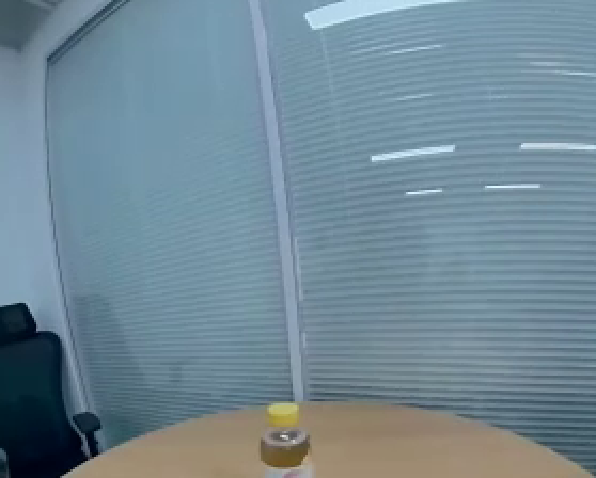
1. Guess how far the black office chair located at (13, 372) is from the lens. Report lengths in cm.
96.7cm
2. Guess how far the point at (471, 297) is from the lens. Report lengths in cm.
74.2cm
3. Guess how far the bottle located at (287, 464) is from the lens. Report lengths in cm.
32.4cm
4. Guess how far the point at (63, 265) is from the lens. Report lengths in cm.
123.8cm
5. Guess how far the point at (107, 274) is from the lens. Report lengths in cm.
113.0cm
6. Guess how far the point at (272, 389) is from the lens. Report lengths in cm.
87.3cm
